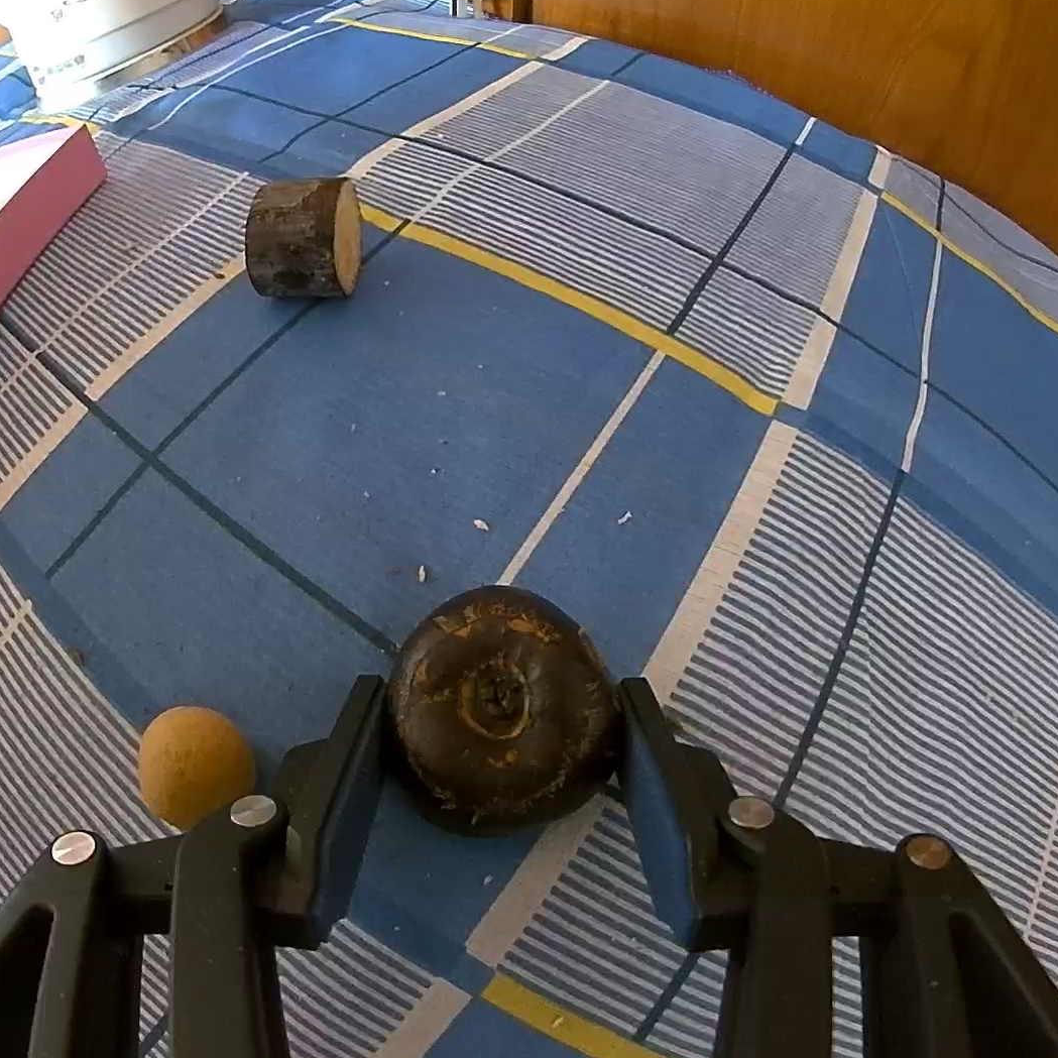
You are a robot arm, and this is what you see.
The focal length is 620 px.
The dark brown round fruit near (504, 708) width? A rough figure will do.
39 millimeters

distance the dark brown round fruit near (504, 708) and the small round yellow fruit near (197, 763)
A rough figure will do.
57 millimeters

